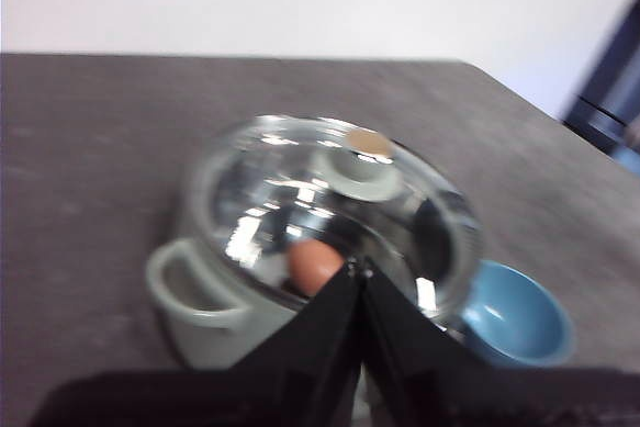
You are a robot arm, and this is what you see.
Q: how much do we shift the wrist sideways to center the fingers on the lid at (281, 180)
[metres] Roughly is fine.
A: 0.07 m left
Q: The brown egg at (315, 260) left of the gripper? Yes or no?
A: yes
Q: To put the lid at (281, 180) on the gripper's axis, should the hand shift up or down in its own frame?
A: down
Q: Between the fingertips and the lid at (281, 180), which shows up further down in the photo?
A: the fingertips
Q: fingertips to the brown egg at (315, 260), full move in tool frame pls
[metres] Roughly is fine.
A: 0.04 m left, then 0.14 m down, then 0.24 m forward
